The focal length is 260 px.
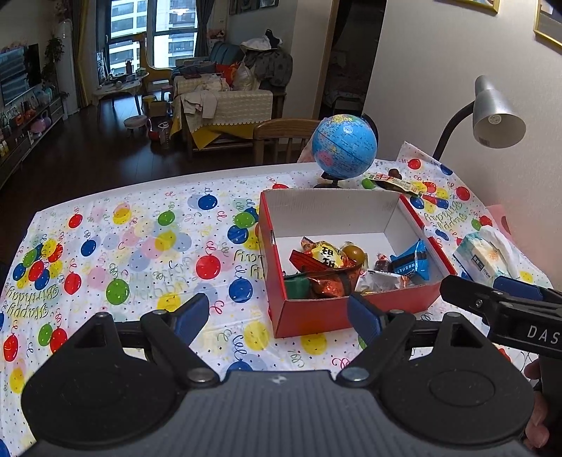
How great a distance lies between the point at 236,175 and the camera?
2.081 ft

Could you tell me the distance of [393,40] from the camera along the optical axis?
0.838 m

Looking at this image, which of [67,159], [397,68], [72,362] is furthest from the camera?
[67,159]

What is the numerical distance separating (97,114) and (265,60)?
2420mm

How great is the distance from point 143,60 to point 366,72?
11.569ft

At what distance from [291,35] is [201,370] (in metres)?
2.203

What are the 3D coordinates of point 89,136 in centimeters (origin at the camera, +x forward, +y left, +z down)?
(233.3, 221.0, -114.3)

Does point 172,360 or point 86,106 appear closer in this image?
point 172,360

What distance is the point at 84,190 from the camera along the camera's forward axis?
164.8 centimetres

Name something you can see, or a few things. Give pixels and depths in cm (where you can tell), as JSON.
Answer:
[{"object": "grey desk lamp", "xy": [497, 118]}, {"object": "red cardboard box", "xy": [316, 316], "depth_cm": 31.4}, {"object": "blue packet", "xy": [411, 262], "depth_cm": 39.6}, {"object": "blue globe", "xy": [344, 146], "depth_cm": 45.8}, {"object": "yellow-and-red packet", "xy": [325, 255], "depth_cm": 38.5}, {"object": "wooden chair", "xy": [281, 139]}]

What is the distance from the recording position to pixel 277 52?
5.535 ft

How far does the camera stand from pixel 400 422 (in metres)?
0.040

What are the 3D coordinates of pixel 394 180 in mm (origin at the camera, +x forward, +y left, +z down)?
(654, -315, -146)

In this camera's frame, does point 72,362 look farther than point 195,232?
No

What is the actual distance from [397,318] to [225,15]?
15.562 feet

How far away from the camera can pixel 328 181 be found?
2.145 ft

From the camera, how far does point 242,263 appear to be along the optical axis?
43.5cm

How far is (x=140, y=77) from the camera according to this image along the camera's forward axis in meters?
2.802
